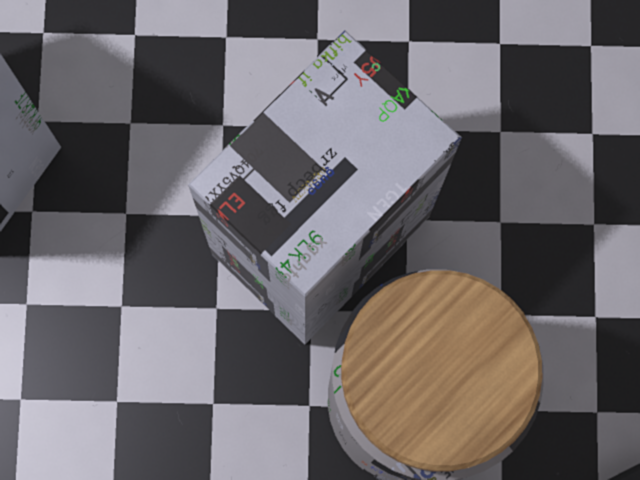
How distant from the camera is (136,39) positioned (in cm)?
75.3

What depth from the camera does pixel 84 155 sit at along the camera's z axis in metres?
0.740

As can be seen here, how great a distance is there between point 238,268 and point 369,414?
0.139 m

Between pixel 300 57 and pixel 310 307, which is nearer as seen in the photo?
pixel 310 307

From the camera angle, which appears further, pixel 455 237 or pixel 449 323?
pixel 455 237

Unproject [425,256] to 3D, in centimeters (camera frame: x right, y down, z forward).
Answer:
(5.4, 0.8, 73.2)

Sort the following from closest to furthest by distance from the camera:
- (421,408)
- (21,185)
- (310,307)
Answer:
(421,408) → (310,307) → (21,185)

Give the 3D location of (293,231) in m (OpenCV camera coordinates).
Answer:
(-0.011, -0.003, 0.574)

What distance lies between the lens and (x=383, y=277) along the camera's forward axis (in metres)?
0.729

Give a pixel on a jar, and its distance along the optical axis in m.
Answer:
[434,378], 0.573 m

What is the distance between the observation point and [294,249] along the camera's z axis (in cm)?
57.2

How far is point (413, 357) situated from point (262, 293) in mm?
132

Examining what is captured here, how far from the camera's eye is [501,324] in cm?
57.7

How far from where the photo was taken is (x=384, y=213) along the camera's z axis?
576 mm

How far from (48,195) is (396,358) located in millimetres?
246

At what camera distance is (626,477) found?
69.7 cm

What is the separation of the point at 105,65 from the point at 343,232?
23.2 centimetres

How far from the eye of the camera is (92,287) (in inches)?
28.61
